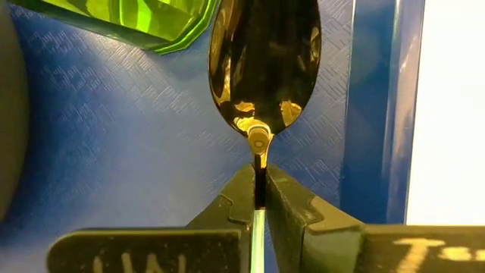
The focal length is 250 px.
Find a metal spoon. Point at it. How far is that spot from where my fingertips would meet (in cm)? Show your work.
Where the fingertips would meet: pixel (266, 178), depth ≈ 10.9 cm
Metal spoon: pixel (267, 36), depth ≈ 9.2 cm
Ahead = object depth - fingertip depth = 9.2 - 10.9 = -1.7 cm
Right of the fingertips ≈ -0.1 cm
Down from the fingertips ≈ -5.6 cm
Straight-line distance = √(ahead² + right² + down²) = √((-1.7)² + (-0.1)² + (-5.6)²) = 5.9 cm
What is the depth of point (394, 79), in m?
0.10
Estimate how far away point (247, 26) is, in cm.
9.1
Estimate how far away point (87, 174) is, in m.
0.16
